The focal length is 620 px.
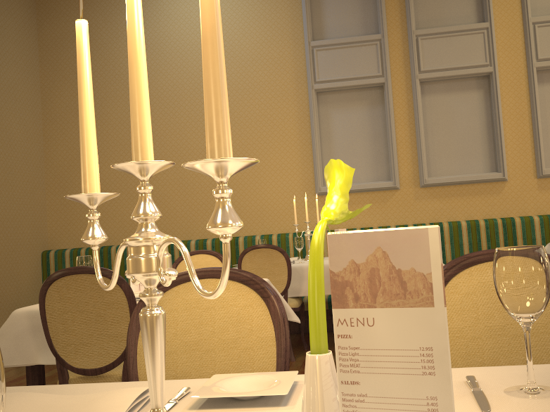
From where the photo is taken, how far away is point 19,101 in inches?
285

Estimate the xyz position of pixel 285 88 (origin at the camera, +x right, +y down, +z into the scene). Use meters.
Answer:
(0.13, -1.37, 7.26)

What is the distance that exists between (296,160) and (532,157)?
8.60 ft

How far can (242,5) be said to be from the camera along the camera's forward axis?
24.2 ft

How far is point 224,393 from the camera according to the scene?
102 cm

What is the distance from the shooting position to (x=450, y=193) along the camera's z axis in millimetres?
6936

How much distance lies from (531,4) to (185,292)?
260 inches

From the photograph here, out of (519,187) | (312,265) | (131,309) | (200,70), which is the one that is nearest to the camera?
(312,265)

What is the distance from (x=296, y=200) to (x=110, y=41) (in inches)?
118

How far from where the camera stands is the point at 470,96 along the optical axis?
7006 millimetres

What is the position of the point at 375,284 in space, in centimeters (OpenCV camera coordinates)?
(10, 8, 62)

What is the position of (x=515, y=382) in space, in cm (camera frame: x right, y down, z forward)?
(40, 30, 104)

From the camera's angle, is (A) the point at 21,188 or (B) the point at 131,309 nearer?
(B) the point at 131,309

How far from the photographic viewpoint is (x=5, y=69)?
7019 mm

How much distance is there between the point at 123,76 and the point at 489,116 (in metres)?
4.33

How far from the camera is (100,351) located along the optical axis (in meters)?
2.71

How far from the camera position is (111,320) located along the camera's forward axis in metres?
2.70

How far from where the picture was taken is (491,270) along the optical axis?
1575 millimetres

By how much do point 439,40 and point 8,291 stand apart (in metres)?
5.46

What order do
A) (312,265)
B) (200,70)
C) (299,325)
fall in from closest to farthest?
(312,265) → (299,325) → (200,70)

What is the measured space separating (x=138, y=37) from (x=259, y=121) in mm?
6647

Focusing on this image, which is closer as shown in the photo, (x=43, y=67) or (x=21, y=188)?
(x=21, y=188)

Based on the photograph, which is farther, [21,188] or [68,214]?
[68,214]
